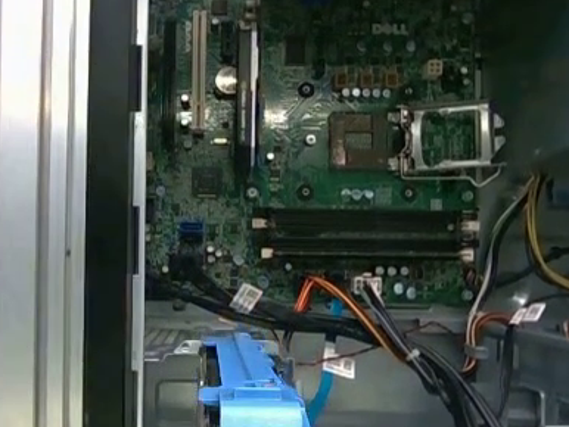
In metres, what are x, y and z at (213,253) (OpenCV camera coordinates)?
(-0.051, 0.029, 0.412)

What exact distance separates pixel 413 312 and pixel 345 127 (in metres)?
0.143

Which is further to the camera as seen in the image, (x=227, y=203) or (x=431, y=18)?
(x=431, y=18)

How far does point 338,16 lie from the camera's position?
1.463 feet

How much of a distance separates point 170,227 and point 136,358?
0.537 feet

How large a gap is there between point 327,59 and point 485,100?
0.113 m

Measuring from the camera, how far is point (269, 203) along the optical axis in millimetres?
425

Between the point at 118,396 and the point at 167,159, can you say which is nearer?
the point at 118,396

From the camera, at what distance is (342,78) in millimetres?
435

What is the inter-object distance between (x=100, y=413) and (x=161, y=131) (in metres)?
0.226

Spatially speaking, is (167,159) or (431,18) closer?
(167,159)

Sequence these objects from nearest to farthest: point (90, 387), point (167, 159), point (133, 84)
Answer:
point (90, 387) → point (133, 84) → point (167, 159)

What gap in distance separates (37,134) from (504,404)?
0.371 meters

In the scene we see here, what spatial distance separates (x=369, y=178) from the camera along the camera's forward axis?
43.6 cm

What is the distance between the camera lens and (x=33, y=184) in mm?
425

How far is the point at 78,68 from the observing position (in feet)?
1.440

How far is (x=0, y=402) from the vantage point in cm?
40.6

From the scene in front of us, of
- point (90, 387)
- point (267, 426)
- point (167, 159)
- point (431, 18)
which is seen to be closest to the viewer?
point (267, 426)

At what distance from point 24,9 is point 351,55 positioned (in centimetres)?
25.1

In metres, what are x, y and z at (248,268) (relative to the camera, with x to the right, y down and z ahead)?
(-0.026, 0.040, 0.417)

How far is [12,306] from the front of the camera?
41.4cm

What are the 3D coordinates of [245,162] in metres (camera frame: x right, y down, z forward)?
(-0.025, -0.031, 0.364)

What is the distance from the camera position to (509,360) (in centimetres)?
37.8
